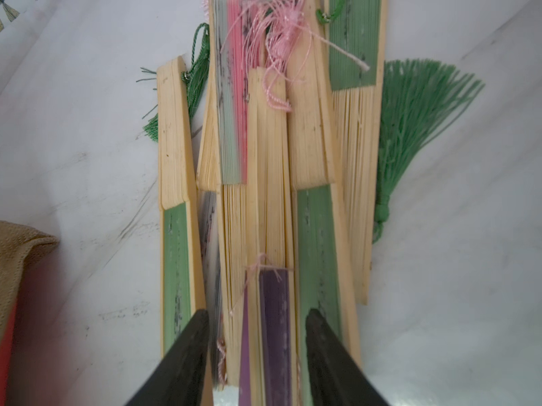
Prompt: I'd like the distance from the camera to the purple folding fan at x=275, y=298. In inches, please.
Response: Approx. 4.3 inches

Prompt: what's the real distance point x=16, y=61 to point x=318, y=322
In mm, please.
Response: Approx. 379 millimetres

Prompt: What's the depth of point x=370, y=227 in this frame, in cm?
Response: Approx. 11.5 centimetres

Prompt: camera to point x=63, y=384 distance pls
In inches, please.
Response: Approx. 6.9 inches

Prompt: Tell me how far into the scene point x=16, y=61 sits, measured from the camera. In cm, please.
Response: Approx. 22.6 centimetres

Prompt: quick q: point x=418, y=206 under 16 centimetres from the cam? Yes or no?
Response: Yes

